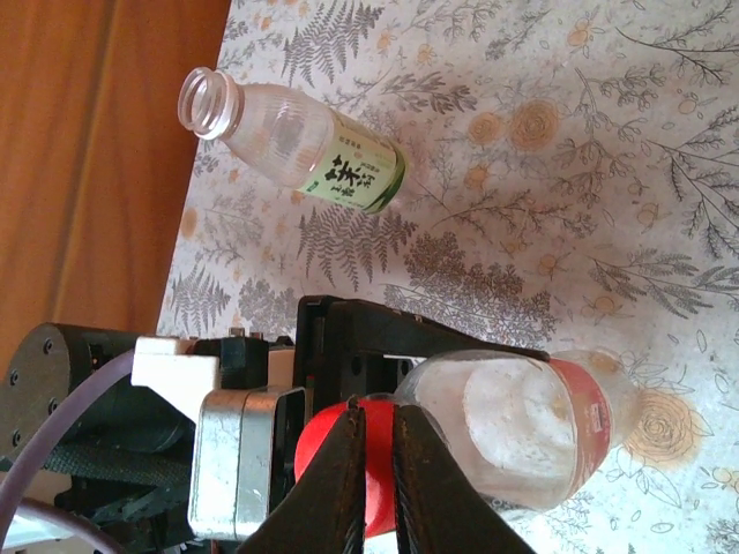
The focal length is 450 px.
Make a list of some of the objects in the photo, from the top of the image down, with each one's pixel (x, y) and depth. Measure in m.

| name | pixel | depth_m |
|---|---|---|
| clear bottle | [291, 137] | 0.292 |
| clear bottle | [523, 432] | 0.153 |

